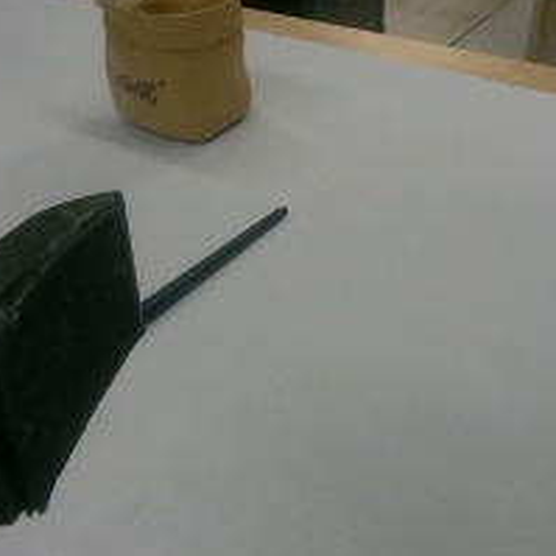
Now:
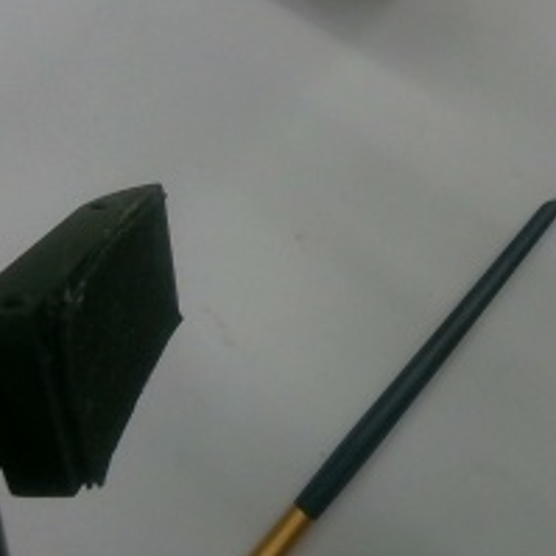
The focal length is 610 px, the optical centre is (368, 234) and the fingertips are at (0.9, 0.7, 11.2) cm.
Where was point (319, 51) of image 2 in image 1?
[157, 167]
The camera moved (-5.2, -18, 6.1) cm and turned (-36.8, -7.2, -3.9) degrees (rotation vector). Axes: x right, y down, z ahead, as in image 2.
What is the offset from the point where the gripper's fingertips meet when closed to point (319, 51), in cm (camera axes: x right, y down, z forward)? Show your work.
In image 1: (157, 167)
Lens distortion: small
Without the rotation = (157, 167) rotated by (36.8, 7.2, 3.9) degrees = (206, -340)
Shift in y = -340 - 51 = -391 px
Pixels from centre = -340 - 234 = -574 px
Depth = (focal length * move down - pixels from centre * move ahead) / shift = (610 * (-18) - (-574) * 6.1) / (-391) = (-10980 - (-3501.4)) / (-391) = -7478.6 / (-391) = 19.1 cm
Right of the camera = (x - centre x) * depth / focal length = (319 - 368) * 19.1 / 610 = -1.5 cm
Down from the camera = (y - centre y) * depth / focal length = (51 - 234) * 19.1 / 610 = -5.7 cm
Offset = (right, down, depth) - fingertips = (-1.5, -5.7, 19.1) - (0.9, 0.7, 11.2) = (-2.4, -6.4, 7.9) cm
Between the fingers? no
